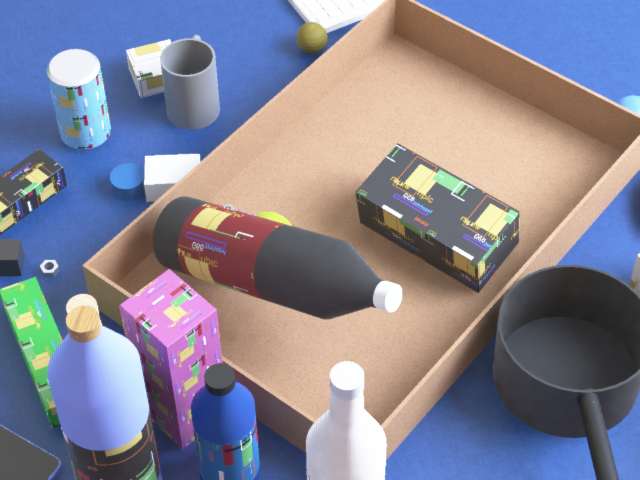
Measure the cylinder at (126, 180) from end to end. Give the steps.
Real span ≈ 4.8 cm
Edges: (126, 163), (128, 200)
Span in the image = √((128 − 126)² + (200 − 163)²) = 37 px
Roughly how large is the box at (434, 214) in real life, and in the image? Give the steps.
Real span ≈ 18.9 cm
Edges: (369, 175), (506, 256)
Span in the image = √((506 − 369)² + (256 − 175)²) = 159 px
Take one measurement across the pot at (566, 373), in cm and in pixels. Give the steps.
Real span ≈ 19.2 cm
Edges: (566, 265), (566, 437)
Span in the image = 437 − 265 = 172 px
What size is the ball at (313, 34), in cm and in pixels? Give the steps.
Real span ≈ 4.2 cm
Edges: (300, 48), (322, 26)
Span in the image = √((322 − 300)² + (48 − 26)²) = 31 px
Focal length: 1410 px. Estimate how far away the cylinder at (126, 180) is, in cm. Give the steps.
Distance = focal length × real span / span in the image = 1410 × 4.8 / 37 = 182.9 cm
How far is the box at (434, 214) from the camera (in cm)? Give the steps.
Distance = focal length × real span / span in the image = 1410 × 18.9 / 159 = 167.6 cm
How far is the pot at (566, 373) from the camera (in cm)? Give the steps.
Distance = focal length × real span / span in the image = 1410 × 19.2 / 172 = 157.4 cm
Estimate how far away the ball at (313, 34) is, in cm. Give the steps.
Distance = focal length × real span / span in the image = 1410 × 4.2 / 31 = 191.0 cm
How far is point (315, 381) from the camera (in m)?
1.598
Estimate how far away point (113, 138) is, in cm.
184.3
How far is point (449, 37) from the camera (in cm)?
189.1
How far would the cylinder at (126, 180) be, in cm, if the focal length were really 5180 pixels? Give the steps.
Distance = focal length × real span / span in the image = 5180 × 4.8 / 37 = 672.0 cm
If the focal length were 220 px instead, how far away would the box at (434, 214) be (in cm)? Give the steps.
Distance = focal length × real span / span in the image = 220 × 18.9 / 159 = 26.2 cm
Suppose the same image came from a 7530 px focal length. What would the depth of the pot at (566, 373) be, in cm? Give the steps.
Distance = focal length × real span / span in the image = 7530 × 19.2 / 172 = 840.6 cm
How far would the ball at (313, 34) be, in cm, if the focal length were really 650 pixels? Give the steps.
Distance = focal length × real span / span in the image = 650 × 4.2 / 31 = 88.1 cm
